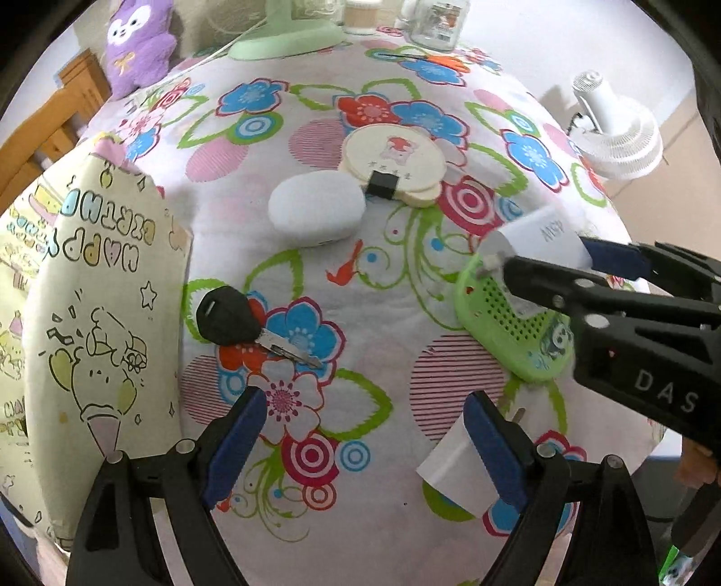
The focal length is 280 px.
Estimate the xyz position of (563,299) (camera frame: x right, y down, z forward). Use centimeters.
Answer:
(7.3, -0.5, 8.1)

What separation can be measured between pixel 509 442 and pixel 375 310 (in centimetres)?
9.4

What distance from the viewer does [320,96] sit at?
0.197 m

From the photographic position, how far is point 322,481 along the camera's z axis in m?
0.121

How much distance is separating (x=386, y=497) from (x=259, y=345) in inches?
4.08

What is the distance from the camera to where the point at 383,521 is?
0.116m

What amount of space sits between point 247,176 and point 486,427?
0.661 feet

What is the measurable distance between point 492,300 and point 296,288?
0.110 metres

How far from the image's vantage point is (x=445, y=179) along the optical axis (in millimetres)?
178

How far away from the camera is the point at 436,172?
168 mm

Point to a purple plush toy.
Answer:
(137, 43)

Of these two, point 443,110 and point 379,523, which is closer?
point 379,523

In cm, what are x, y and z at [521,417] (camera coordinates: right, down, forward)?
(9.3, 6.1, 13.6)

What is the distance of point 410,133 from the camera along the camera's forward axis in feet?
0.583

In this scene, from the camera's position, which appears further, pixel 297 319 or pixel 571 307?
pixel 297 319

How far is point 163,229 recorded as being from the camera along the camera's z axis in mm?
111

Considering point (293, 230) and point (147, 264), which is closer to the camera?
point (147, 264)

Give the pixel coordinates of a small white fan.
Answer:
(618,134)

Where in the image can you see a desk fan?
(289,38)

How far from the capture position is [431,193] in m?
0.163
